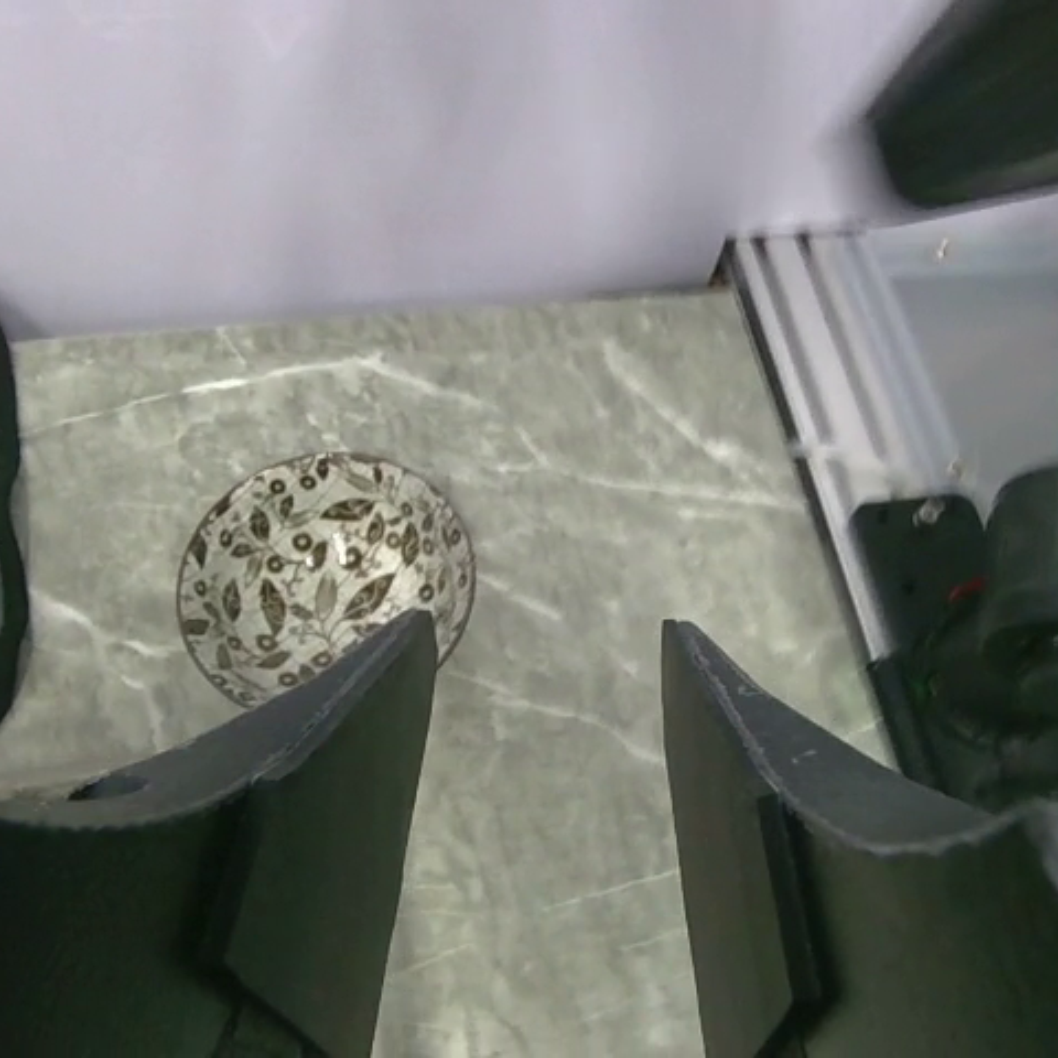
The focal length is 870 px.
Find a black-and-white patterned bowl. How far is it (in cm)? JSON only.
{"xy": [331, 541], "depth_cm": 39.7}
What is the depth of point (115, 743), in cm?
36.4
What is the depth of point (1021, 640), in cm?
30.6
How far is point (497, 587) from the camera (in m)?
0.41
